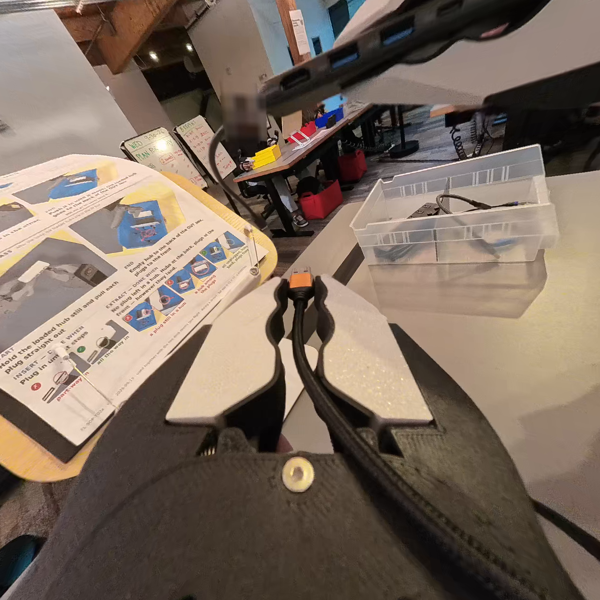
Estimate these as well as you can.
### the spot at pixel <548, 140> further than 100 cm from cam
Yes.

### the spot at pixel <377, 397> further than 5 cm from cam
Yes.

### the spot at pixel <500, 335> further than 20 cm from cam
Yes.

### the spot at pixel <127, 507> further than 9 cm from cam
No.

